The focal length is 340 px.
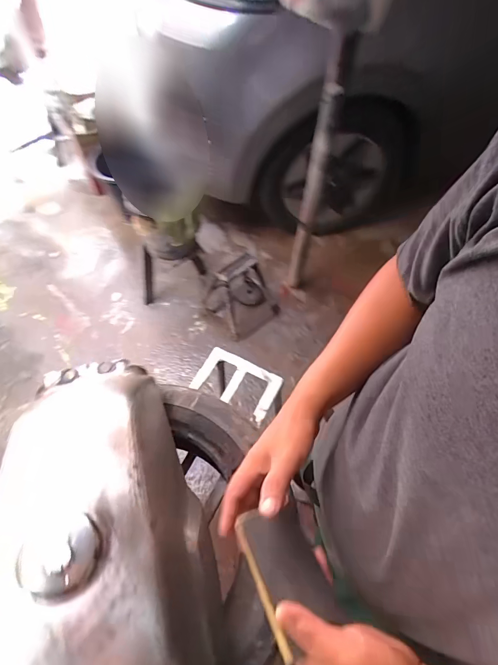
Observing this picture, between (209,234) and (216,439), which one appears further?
(209,234)

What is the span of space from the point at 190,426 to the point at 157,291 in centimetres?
121.4

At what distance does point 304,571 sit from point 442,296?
0.279m

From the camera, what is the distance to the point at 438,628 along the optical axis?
0.901 ft

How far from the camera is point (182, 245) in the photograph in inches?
45.40

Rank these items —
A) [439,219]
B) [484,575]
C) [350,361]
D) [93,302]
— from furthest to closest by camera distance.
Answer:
[93,302], [350,361], [439,219], [484,575]

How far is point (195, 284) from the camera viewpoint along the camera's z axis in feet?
5.916

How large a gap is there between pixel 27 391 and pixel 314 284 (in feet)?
4.601

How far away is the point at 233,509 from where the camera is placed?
1.230 feet

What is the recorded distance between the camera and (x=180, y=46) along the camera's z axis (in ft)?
3.940

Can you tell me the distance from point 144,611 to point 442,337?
384 millimetres

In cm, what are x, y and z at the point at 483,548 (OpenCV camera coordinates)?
(15.6, 14.4, 22.9)

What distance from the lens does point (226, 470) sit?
2.076ft

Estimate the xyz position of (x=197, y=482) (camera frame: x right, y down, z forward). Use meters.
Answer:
(-0.196, 0.572, 1.316)

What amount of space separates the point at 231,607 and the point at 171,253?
1061mm

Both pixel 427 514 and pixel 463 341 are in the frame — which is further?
pixel 427 514

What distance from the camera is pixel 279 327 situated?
5.537ft

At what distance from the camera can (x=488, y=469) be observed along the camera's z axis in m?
0.219

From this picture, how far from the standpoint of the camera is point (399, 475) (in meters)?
0.285

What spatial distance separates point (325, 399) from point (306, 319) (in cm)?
133.6

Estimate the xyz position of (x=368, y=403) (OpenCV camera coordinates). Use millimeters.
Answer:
(127, 76, 366)

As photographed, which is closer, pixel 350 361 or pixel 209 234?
pixel 350 361

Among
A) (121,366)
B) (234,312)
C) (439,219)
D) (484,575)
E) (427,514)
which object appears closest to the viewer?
(484,575)
